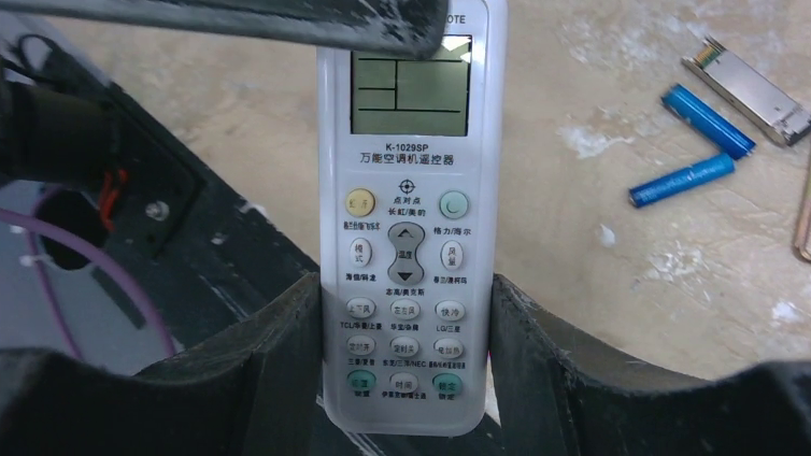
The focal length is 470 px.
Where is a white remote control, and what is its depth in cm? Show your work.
Location: (410, 112)
Endpoints: (321, 198), (497, 207)
Size in the image = √((497 − 321)² + (207 − 198)²) = 176 px
Actual size ≈ 4.7 cm
Distance from the camera = focal length × actual size / size in the image = 470 × 4.7 / 176 = 12.6 cm
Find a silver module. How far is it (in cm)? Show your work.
Location: (755, 96)
Endpoints: (702, 50), (803, 136)
Size in the image = √((803 − 702)² + (136 − 50)²) = 133 px
Actual size ≈ 5.4 cm
Distance from the camera = focal length × actual size / size in the image = 470 × 5.4 / 133 = 19.1 cm
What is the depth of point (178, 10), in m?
0.068
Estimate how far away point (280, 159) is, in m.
0.292
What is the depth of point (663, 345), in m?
0.211
